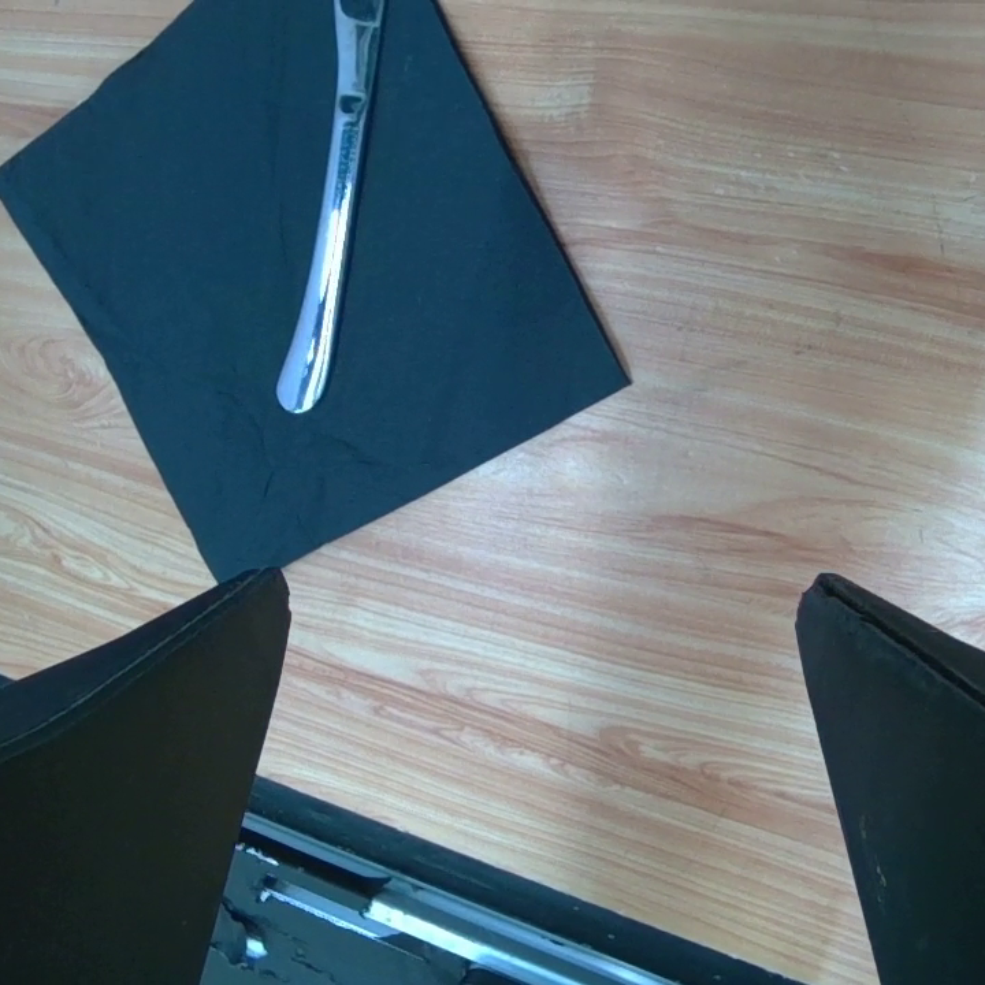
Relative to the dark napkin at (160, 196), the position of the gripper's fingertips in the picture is lower.
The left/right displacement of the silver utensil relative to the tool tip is 9.3 cm left.
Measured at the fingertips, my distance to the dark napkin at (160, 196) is 27.8 cm.
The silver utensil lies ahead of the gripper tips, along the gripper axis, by 16.5 cm.
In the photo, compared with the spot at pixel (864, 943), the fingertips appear higher.
